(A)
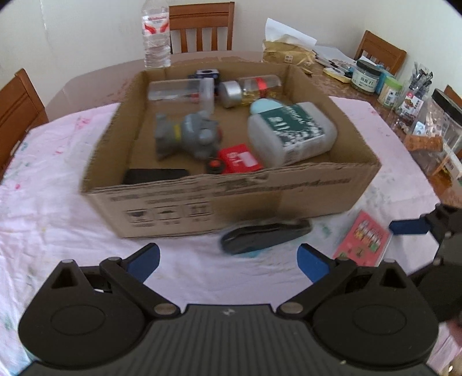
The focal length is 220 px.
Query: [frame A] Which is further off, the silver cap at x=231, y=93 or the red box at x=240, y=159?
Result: the silver cap
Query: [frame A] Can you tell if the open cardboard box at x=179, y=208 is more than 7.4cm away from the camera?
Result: yes
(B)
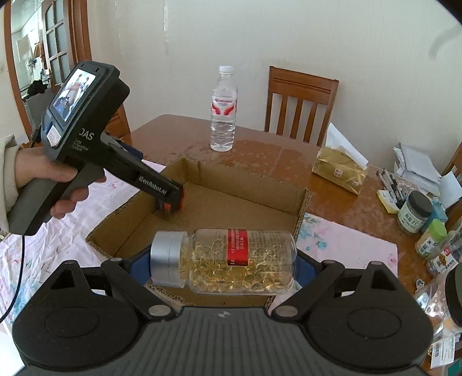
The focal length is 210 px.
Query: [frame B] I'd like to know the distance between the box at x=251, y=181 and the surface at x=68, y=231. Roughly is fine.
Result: ~38cm
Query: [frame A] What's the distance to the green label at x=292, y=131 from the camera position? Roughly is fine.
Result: ~20cm
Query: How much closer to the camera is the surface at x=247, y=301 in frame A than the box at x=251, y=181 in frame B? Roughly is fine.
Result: 22cm
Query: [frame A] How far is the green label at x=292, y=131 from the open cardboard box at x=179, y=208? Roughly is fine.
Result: ~13cm
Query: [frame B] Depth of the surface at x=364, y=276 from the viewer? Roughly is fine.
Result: ~7cm
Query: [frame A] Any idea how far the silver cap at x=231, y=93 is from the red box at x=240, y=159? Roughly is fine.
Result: ~13cm
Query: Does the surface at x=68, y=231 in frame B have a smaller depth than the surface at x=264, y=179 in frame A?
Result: no
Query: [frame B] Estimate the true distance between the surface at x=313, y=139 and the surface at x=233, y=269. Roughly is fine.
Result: ~122cm
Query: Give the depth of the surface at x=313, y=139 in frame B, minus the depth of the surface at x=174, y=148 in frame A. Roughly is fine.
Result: 93cm
